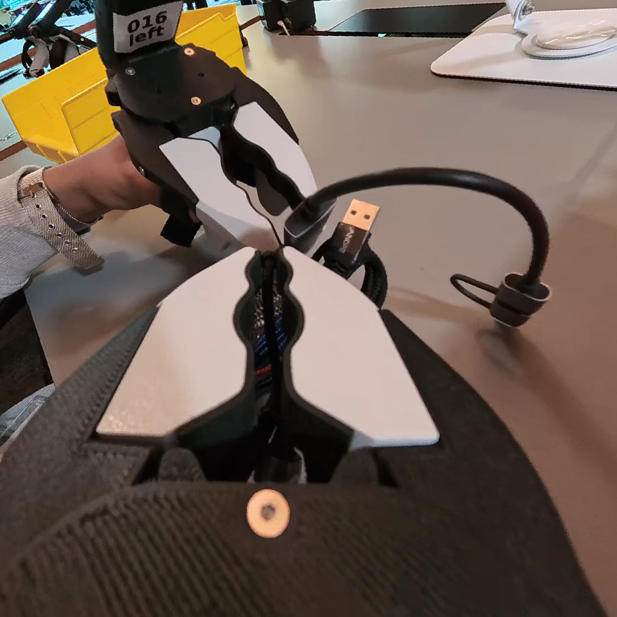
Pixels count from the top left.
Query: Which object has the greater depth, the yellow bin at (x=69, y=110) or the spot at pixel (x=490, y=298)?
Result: The yellow bin at (x=69, y=110)
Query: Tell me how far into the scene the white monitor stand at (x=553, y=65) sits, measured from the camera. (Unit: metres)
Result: 0.34 metres
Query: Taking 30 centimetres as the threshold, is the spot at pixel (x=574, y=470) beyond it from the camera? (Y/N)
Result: N
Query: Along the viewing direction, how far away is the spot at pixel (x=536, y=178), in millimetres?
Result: 263 millimetres
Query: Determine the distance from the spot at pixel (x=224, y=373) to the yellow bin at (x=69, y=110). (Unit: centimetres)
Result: 40 centimetres
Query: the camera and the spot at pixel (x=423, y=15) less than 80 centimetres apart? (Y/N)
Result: Y
